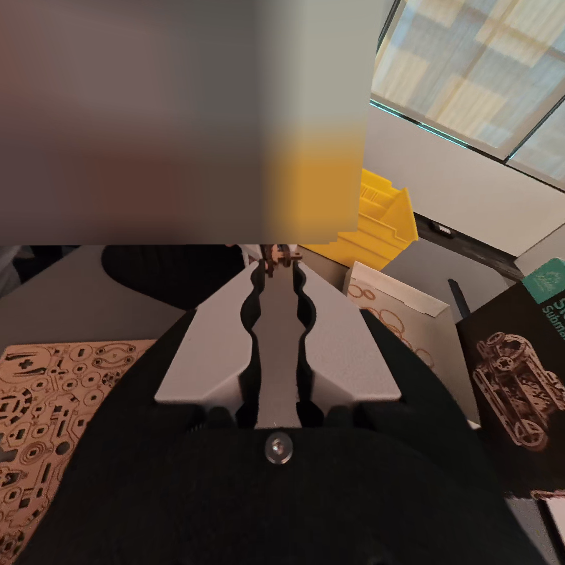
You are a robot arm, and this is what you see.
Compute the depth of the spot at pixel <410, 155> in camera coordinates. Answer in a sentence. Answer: The spot at pixel <410, 155> has a depth from the camera of 2.36 metres.
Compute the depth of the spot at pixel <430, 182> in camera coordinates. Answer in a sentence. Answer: The spot at pixel <430, 182> has a depth from the camera of 2.46 metres.
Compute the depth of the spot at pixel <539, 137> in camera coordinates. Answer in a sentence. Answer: The spot at pixel <539, 137> has a depth from the camera of 2.10 metres.
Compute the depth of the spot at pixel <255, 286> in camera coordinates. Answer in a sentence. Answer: The spot at pixel <255, 286> has a depth from the camera of 0.11 metres.
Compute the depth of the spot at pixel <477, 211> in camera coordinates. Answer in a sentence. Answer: The spot at pixel <477, 211> has a depth from the camera of 2.53 metres.
